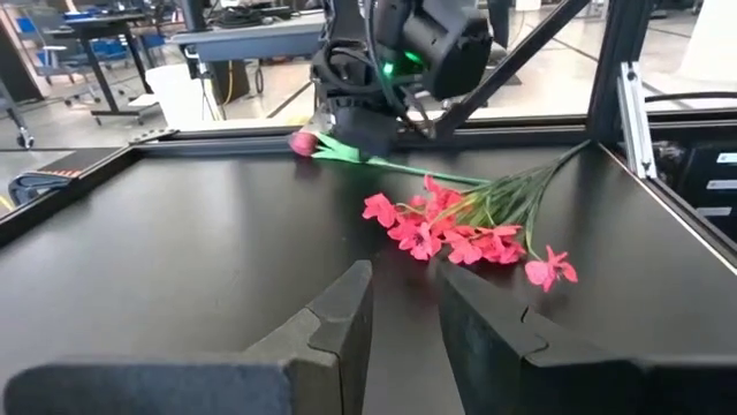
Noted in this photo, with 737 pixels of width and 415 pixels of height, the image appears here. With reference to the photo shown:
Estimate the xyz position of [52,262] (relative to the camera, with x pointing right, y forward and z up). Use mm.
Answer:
(-323, 372, -51)

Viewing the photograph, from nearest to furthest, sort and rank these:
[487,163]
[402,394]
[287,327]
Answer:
[287,327] < [402,394] < [487,163]

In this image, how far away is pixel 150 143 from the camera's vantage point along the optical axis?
62.0cm

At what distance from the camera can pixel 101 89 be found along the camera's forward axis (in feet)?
11.478

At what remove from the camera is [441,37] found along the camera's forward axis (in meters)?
0.302

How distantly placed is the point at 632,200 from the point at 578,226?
0.086 meters

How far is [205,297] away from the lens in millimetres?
309

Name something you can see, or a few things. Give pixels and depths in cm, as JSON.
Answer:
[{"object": "single pink bud", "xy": [302, 141], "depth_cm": 54.6}]

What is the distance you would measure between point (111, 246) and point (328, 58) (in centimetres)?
30.7

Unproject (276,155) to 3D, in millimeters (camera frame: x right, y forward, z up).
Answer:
(-144, 568, 86)

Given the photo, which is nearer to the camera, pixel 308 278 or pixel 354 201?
pixel 308 278

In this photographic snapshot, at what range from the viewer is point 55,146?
3.132 m

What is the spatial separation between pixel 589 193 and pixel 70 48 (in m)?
4.673

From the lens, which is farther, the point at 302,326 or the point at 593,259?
the point at 593,259

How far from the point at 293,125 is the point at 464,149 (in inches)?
11.48

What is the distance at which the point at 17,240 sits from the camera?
418 millimetres

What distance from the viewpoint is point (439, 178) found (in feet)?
1.507

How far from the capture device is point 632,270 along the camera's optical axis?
0.297 m
